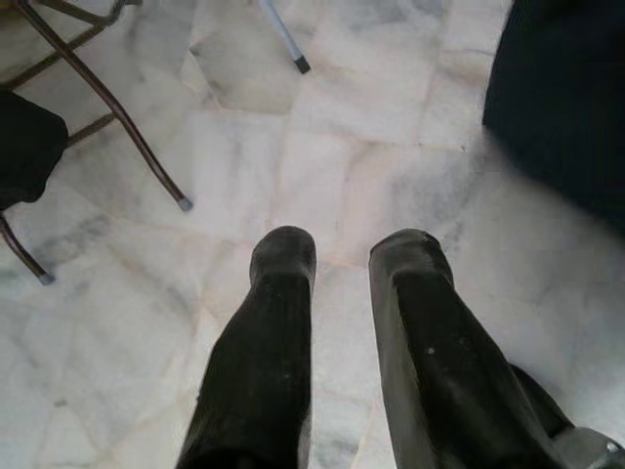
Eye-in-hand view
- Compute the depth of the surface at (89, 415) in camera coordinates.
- The z-distance from the camera to the surface at (89, 415) is 830 millimeters.
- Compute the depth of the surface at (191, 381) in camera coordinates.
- The z-distance from the camera to the surface at (191, 381) is 768 millimeters.
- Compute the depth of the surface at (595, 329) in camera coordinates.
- The z-distance from the camera to the surface at (595, 329) is 576 millimeters.
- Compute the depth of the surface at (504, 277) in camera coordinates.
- The z-distance from the camera to the surface at (504, 277) is 628 millimeters.
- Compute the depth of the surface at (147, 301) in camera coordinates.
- The z-distance from the camera to the surface at (147, 301) is 833 millimeters.
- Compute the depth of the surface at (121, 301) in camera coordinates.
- The z-distance from the camera to the surface at (121, 301) is 854 millimeters.
